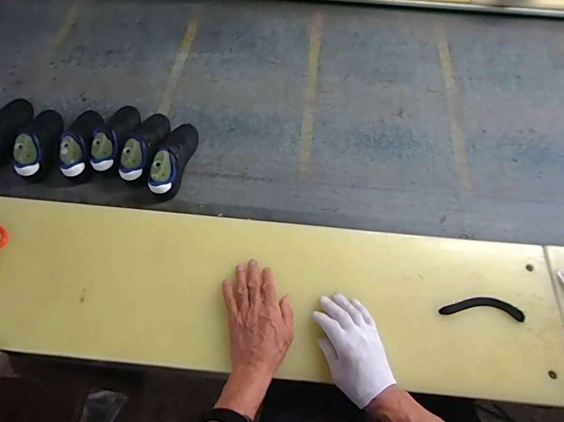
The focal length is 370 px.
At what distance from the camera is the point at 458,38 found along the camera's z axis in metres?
1.018

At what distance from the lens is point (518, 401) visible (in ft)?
1.801

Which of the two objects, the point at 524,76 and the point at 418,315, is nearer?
the point at 418,315

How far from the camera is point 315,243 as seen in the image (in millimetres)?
684

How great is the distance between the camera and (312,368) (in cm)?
57.0

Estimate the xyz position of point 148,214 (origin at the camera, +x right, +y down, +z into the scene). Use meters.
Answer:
(-0.254, 0.007, 0.708)

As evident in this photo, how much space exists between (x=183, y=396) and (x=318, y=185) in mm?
843

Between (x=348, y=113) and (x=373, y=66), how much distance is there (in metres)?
0.184

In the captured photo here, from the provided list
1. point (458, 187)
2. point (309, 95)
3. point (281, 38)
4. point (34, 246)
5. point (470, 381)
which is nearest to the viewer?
point (470, 381)

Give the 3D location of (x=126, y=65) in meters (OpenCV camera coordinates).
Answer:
(-0.405, -0.380, 0.975)

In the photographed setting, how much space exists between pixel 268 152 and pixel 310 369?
0.473 metres

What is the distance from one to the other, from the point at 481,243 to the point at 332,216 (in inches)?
10.96

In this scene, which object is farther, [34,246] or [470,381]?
[34,246]

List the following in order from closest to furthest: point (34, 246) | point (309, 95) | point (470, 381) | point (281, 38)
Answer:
point (470, 381) < point (34, 246) < point (309, 95) < point (281, 38)

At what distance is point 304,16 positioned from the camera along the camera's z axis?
1078mm

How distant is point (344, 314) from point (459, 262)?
0.238 m

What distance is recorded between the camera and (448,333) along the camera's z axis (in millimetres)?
603

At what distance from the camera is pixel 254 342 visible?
0.554 m

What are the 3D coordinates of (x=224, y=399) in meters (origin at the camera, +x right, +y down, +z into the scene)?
(-0.075, 0.246, 0.487)

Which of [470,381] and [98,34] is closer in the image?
[470,381]

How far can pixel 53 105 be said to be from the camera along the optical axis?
90.2cm

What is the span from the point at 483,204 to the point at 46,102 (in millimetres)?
1033

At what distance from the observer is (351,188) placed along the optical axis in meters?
0.806
